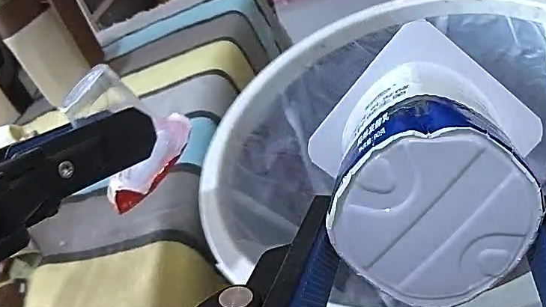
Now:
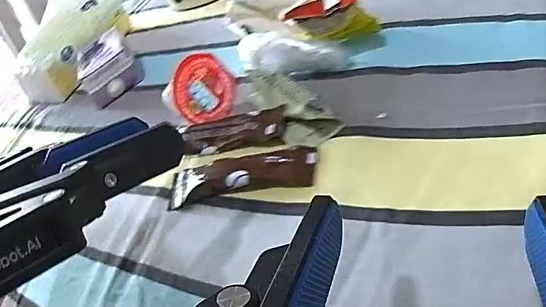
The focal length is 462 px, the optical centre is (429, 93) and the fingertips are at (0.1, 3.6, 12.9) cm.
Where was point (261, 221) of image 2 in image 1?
out of view
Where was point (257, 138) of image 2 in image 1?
out of view
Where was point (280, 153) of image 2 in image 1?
[5, 287]
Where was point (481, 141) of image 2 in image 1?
[116, 256]
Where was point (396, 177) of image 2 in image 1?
[65, 296]
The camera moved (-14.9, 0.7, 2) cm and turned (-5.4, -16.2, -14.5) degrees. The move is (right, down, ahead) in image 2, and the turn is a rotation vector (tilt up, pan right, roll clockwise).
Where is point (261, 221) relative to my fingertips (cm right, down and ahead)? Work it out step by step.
In image 1: out of view, so can't triangulate
Depth by eye: about 21.0 cm
Right of the camera: about -8.3 cm
Down from the camera: about 6.3 cm
Offset = (right, down, depth) - fingertips = (-8.3, 6.3, 21.0) - (0.1, 3.6, 12.9) = (-8.4, 2.7, 8.1) cm
Between the fingers? no
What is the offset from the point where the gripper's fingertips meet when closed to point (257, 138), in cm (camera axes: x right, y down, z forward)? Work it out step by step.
In image 1: out of view, so can't triangulate
Depth by eye: about 24.8 cm
Right of the camera: about -9.8 cm
Down from the camera: about 2.5 cm
Offset = (right, down, depth) - fingertips = (-9.8, 2.5, 24.8) - (0.1, 3.6, 12.9) = (-9.9, -1.1, 11.9) cm
Between the fingers? no
